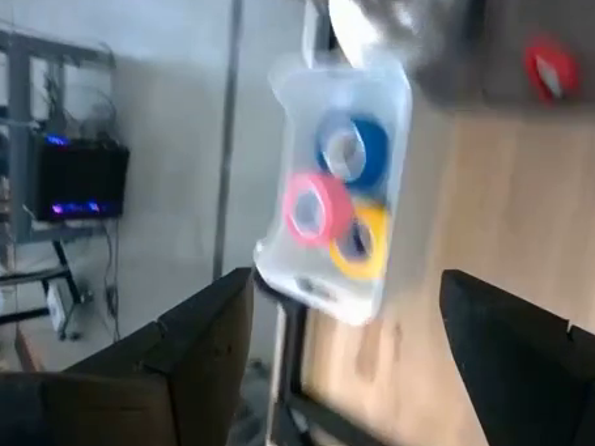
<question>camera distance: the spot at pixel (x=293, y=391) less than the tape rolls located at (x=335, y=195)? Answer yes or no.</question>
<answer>No.</answer>
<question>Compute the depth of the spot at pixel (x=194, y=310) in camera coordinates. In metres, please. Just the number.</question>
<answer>0.08</answer>
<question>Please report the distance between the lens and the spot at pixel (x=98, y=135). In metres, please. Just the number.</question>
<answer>2.72</answer>
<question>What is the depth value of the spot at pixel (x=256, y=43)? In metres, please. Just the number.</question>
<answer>1.75</answer>
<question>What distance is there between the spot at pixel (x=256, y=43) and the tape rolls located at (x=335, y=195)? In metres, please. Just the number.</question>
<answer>1.59</answer>
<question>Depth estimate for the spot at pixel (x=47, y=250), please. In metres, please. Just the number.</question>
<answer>3.06</answer>
